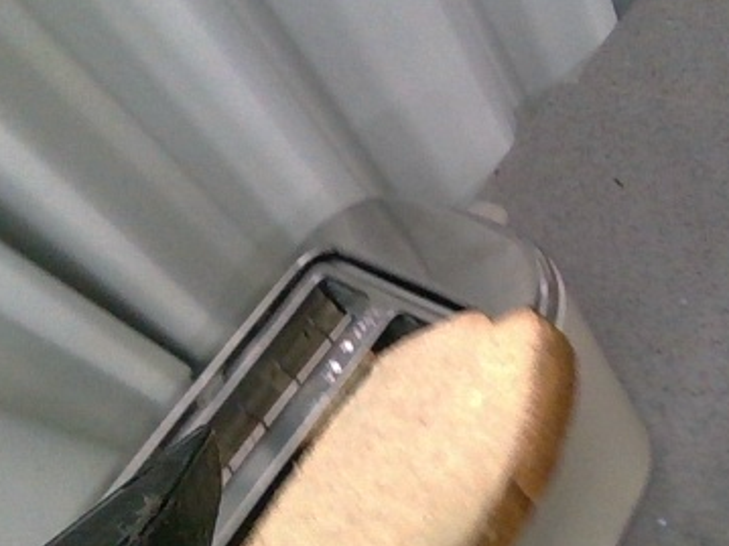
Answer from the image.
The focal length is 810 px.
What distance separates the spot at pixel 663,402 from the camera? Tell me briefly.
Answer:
That's 45.5 cm.
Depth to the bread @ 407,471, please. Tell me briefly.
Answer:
I'd estimate 25.0 cm.
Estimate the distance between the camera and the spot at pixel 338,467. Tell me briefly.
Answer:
About 27.6 cm.
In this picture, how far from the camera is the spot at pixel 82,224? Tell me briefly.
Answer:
The spot at pixel 82,224 sits about 45.5 cm away.
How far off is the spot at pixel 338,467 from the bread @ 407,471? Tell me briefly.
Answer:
I get 3.4 cm.
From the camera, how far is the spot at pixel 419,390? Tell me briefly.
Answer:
27.5 cm.
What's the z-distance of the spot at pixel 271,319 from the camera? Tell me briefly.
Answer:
Its depth is about 40.4 cm.
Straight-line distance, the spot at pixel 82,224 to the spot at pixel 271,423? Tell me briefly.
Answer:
Around 16.7 cm, point to point.
